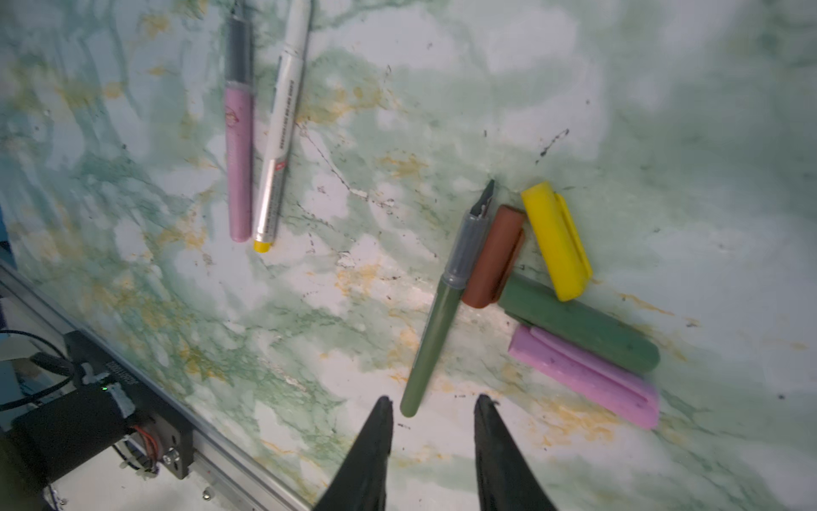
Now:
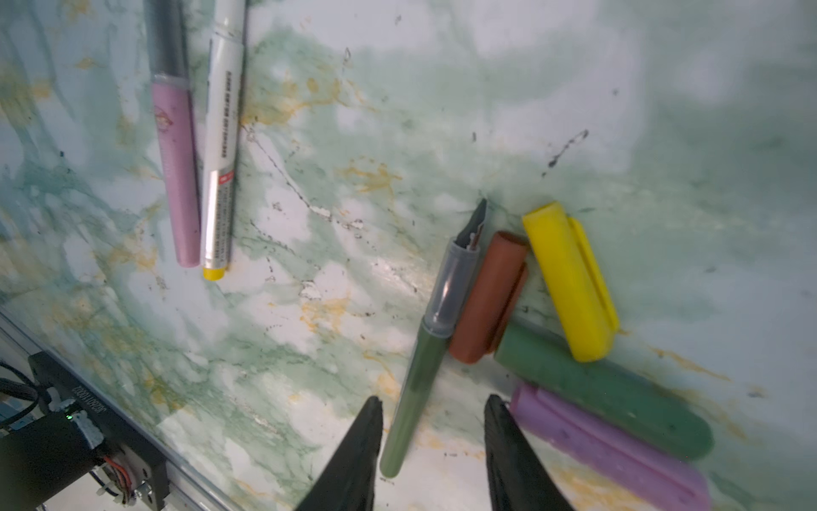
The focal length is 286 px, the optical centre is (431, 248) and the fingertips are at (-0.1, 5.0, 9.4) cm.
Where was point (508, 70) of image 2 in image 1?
[511, 84]
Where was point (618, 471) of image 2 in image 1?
[592, 388]
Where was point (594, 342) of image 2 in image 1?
[573, 285]
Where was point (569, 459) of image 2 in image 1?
[555, 383]
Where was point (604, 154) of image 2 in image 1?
[580, 146]
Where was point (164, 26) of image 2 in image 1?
[239, 43]
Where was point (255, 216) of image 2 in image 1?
[301, 198]
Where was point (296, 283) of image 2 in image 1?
[333, 254]
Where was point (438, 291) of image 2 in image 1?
[455, 252]
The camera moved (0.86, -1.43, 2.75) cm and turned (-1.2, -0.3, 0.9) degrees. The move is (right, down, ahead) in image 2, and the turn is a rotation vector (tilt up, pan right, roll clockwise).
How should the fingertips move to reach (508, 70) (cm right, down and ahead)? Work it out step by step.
Match in image 1: (511, 84)
Lens distortion: small
Corrected for the turn = (511, 84) rotated by (1.2, 0.3, -0.9) degrees = (511, 74)
Disparity in y = 74 - 70 = 4 px, too small to triangulate
Depth ≈ 7.8 cm
Right of the camera ≈ 2.1 cm
Down from the camera ≈ -4.5 cm
Offset = (right, down, depth) - fingertips = (2.1, -4.5, 7.8) - (-0.1, 5.0, 9.4) = (2.2, -9.5, -1.6) cm
Between the fingers? no
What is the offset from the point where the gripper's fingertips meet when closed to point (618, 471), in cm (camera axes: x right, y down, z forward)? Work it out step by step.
Match in image 1: (592, 388)
Lens distortion: small
Corrected for the turn = (592, 388) rotated by (1.2, 0.3, -0.9) degrees = (594, 379)
Disparity in y = 379 - 471 = -92 px
Pixels from centre = 379 - 248 = 131 px
Depth = (focal length * move down - pixels from centre * move ahead) / disparity = (286 * (-1.43) - 131 * 2.75) / (-92) = (-408.98 - 360.25) / (-92) = -769.23 / (-92) = 8.4 cm
Right of the camera ≈ 5.5 cm
Down from the camera ≈ 6.2 cm
Offset = (right, down, depth) - fingertips = (5.5, 6.2, 8.4) - (-0.1, 5.0, 9.4) = (5.6, 1.2, -1.0) cm
Between the fingers? no
